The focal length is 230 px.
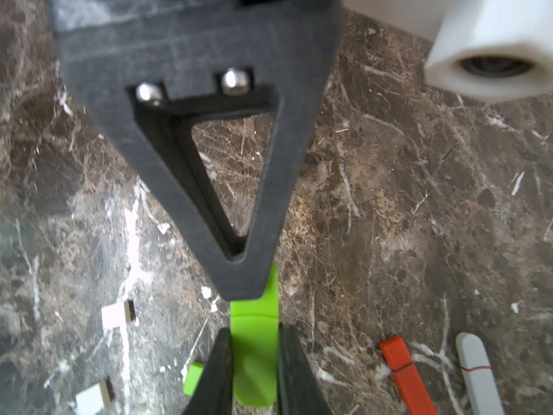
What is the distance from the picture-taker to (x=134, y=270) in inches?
7.25

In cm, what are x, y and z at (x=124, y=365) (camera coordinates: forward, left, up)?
(16.9, 11.7, -11.3)

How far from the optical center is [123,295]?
0.18m

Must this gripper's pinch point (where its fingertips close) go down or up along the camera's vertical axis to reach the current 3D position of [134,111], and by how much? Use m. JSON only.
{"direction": "up", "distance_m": 0.073}

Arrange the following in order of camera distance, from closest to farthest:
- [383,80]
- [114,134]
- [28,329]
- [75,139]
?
[114,134] < [28,329] < [75,139] < [383,80]

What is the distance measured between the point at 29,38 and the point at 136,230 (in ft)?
0.77

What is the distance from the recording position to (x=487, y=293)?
20.9 cm

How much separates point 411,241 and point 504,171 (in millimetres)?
114

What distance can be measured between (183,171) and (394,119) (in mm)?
232

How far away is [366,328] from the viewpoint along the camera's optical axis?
19.3cm

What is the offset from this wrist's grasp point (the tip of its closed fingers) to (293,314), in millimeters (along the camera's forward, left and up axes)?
(94, -21, -30)

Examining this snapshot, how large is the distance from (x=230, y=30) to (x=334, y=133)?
194 millimetres

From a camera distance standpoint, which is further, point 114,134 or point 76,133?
point 76,133

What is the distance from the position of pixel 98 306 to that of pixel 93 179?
10.4 cm

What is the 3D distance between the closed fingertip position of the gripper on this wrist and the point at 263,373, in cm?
1.1

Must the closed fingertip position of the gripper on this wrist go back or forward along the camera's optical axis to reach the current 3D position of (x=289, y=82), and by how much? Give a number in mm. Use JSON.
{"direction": "back", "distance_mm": 41}

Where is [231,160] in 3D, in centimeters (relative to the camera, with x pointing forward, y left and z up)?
(21.3, 4.3, 4.0)

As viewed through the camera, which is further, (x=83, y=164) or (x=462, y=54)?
(x=83, y=164)

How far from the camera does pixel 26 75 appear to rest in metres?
0.21

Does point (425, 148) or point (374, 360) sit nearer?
point (374, 360)

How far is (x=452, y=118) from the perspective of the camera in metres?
0.24

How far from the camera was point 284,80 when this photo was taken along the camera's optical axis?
5.4 cm

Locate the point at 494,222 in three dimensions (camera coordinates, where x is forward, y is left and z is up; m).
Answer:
(0.224, -0.192, -0.012)

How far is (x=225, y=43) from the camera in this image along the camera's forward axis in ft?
0.16

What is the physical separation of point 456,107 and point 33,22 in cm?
45.2

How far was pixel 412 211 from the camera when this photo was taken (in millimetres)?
219

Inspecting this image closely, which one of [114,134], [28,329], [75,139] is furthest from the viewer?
[75,139]
